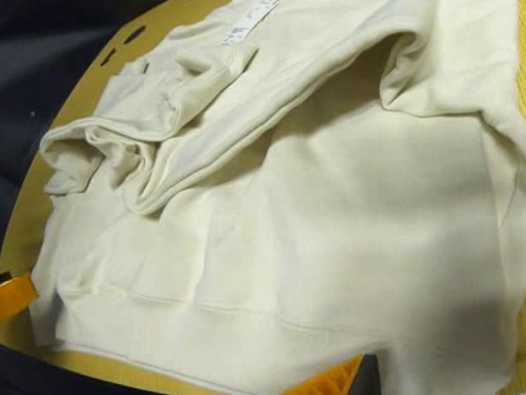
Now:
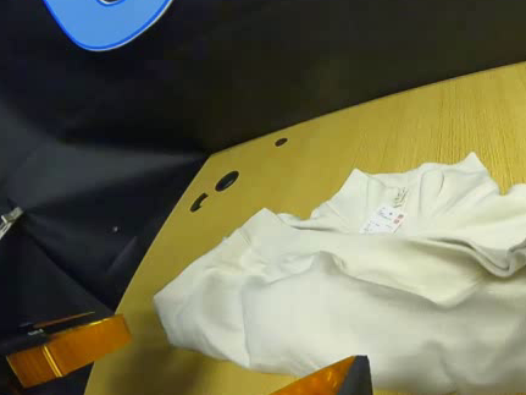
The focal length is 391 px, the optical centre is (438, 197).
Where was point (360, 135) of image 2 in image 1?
out of view
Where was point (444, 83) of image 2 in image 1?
out of view
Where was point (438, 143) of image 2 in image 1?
out of view
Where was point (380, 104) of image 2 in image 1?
out of view
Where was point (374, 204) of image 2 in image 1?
out of view
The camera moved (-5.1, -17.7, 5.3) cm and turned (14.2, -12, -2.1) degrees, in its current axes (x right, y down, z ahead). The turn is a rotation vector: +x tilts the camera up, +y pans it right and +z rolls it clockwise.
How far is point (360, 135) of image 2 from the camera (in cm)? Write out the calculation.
In image 1: out of view, so can't triangulate
Depth ≈ 59.0 cm
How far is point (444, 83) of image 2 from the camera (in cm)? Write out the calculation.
In image 1: out of view, so can't triangulate
Depth ≈ 63.1 cm
